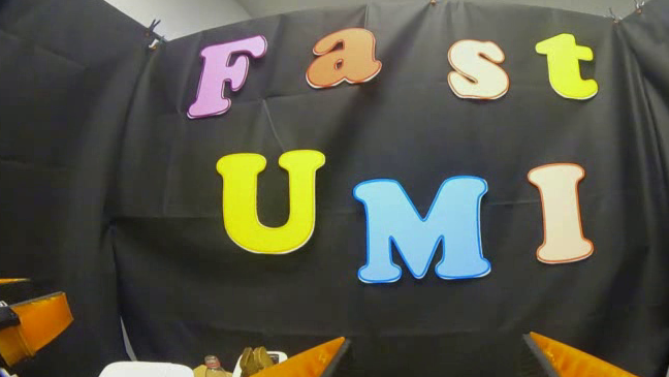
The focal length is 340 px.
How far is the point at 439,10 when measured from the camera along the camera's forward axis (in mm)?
992

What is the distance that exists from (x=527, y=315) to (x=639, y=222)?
449mm

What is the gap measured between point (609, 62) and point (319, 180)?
1076mm

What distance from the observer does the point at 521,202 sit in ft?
2.48

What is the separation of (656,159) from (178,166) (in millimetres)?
1493

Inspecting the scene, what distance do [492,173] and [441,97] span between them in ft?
0.95

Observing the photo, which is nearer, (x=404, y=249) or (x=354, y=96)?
(x=404, y=249)

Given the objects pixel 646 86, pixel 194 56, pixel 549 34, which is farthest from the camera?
pixel 194 56

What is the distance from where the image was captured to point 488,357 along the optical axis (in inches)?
27.17

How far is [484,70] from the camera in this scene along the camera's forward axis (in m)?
0.88

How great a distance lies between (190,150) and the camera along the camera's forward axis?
3.389 feet

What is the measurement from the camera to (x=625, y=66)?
753mm

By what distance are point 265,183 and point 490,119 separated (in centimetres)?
66.7

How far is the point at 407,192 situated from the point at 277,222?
1.205ft

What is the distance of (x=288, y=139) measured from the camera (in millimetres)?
962

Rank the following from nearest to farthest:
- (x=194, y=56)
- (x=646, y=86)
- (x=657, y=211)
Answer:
(x=657, y=211) → (x=646, y=86) → (x=194, y=56)

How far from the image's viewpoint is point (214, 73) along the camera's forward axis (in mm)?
1084

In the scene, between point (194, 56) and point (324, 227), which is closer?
point (324, 227)

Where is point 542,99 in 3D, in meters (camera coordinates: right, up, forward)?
(0.593, 0.314, 0.810)

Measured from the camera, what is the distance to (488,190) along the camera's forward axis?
0.79 m

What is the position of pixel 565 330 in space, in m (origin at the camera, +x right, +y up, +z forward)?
(0.571, -0.426, 0.633)

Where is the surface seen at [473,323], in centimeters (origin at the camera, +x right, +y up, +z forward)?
(33.3, -39.4, 72.5)
